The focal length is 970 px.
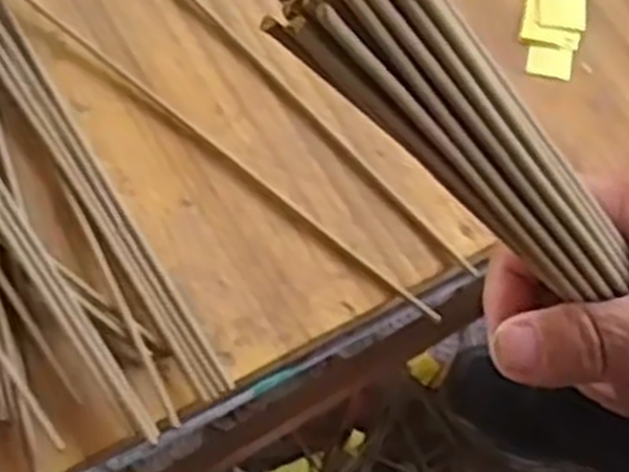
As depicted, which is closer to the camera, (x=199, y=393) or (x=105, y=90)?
(x=199, y=393)

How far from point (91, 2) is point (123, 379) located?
7.14 inches

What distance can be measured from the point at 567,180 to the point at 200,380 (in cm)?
18.7

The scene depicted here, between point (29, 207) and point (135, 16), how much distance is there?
105mm

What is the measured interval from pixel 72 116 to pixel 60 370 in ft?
0.376

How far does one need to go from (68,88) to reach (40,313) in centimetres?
10.7

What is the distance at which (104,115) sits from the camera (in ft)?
1.404

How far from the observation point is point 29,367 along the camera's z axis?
0.380 meters

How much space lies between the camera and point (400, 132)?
0.239 metres

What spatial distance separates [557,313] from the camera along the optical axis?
254mm

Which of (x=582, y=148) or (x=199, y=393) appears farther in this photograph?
(x=582, y=148)

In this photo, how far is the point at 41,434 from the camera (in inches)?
14.40

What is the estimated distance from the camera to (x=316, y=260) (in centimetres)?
40.0

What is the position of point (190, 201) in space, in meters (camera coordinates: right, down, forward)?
(-0.051, -0.014, 0.412)

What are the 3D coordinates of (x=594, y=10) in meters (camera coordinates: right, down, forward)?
(0.132, -0.106, 0.446)

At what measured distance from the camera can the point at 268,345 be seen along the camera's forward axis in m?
0.384

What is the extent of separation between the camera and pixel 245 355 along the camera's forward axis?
0.383 metres

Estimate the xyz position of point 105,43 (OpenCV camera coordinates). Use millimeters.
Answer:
(-93, -86, 443)

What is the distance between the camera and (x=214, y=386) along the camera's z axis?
377mm

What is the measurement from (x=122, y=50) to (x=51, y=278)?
0.370 feet
